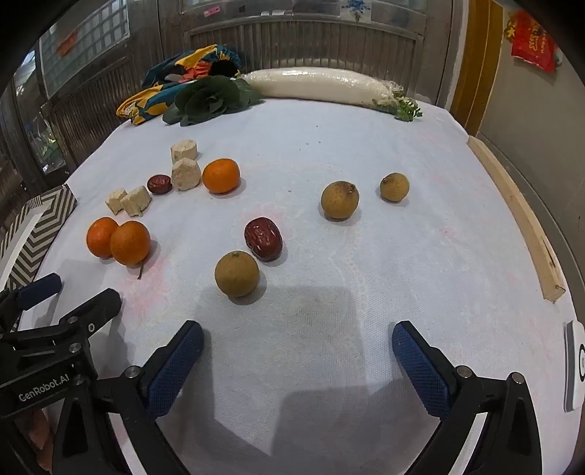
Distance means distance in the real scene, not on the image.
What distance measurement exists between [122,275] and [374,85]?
1.462 feet

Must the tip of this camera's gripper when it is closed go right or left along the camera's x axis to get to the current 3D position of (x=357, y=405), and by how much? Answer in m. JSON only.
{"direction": "right", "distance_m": 0.030}

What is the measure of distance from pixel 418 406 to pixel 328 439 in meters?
0.050

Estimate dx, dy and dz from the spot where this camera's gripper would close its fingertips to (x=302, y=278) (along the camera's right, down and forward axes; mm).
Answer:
(4, -25, 4)

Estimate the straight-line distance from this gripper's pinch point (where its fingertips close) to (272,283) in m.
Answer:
0.027

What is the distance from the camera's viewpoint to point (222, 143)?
0.240 meters

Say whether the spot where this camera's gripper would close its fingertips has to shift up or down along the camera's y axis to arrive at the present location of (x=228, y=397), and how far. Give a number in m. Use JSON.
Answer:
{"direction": "down", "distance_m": 0.032}

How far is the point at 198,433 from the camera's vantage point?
81 millimetres

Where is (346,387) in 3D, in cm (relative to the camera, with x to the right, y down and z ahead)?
(2.6, 6.3, 9.7)

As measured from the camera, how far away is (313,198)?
0.573ft

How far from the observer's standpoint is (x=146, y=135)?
300mm

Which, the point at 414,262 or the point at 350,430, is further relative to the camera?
the point at 414,262

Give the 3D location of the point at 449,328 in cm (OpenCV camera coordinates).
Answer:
(9.6, 4.2, 11.0)

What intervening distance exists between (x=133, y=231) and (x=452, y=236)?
0.241m

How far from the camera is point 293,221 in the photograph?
0.526 feet

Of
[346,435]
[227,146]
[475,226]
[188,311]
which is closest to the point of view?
[346,435]

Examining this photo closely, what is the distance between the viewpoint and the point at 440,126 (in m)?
0.322

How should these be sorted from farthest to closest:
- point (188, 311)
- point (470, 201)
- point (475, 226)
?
point (470, 201) > point (475, 226) > point (188, 311)

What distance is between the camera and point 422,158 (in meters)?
0.225

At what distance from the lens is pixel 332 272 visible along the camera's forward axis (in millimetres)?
136

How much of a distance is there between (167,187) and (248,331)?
158mm

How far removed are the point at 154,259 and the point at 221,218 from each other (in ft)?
0.196

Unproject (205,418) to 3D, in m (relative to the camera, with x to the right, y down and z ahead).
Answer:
(-0.044, 0.080, 0.087)

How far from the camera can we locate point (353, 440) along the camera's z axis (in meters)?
0.080

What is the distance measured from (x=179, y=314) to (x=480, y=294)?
0.204m

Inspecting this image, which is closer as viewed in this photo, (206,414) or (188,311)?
(206,414)

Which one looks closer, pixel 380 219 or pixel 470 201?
pixel 380 219
